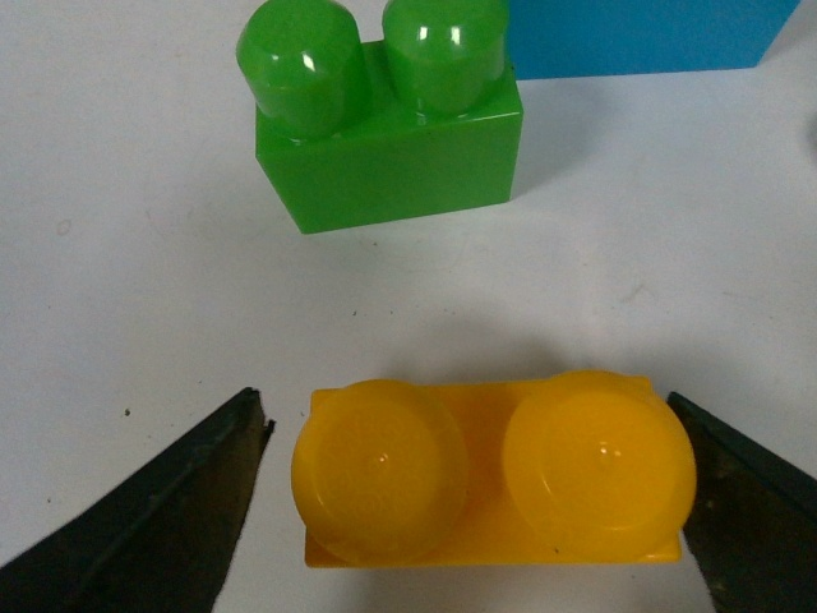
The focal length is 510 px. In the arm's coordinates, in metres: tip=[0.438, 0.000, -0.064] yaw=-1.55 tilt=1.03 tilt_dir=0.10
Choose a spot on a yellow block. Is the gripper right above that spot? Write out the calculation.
Yellow block: pixel (492, 473)
Going straight down, the gripper lands at: (458, 406)
Gap right in the image ≈ 0.005 m
Gap up in the image ≈ -0.015 m
Image right, in the arm's axes = (cos(yaw), sin(yaw)) = (cos(-1.55), sin(-1.55)) = (0.021, -1.000)
Image up, in the arm's axes = (-sin(yaw), cos(yaw)) = (1.000, 0.021)
Move = gap right × image right + gap up × image up = 0.005 × (0.021, -1.000) + (-0.015) × (1.000, 0.021) = (-0.015, -0.005) m
Goal = tip + move = (0.438, 0.000) + (-0.015, -0.005) = (0.423, -0.005) m
Length of the move = √((-0.015)² + (-0.005)²) = 0.016 m
Lined up (within 0.02 m)? 0.016 < 0.02, so yes
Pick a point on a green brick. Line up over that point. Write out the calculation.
Green brick: pixel (387, 123)
Going straight down, the gripper lands at: (458, 406)
Gap right in the image ≈ -0.013 m
Gap up in the image ≈ 0.059 m
Image right, in the arm's axes = (cos(yaw), sin(yaw)) = (cos(-1.55), sin(-1.55)) = (0.021, -1.000)
Image up, in the arm's axes = (-sin(yaw), cos(yaw)) = (1.000, 0.021)
Move = gap right × image right + gap up × image up = -0.013 × (0.021, -1.000) + 0.059 × (1.000, 0.021) = (0.059, 0.014) m
Goal = tip + move = (0.438, 0.000) + (0.059, 0.014) = (0.497, 0.014) m
Length of the move = √(0.059² + 0.014²) = 0.061 m
Already lined up (within 0.02 m)? 0.061 ≥ 0.02, so no
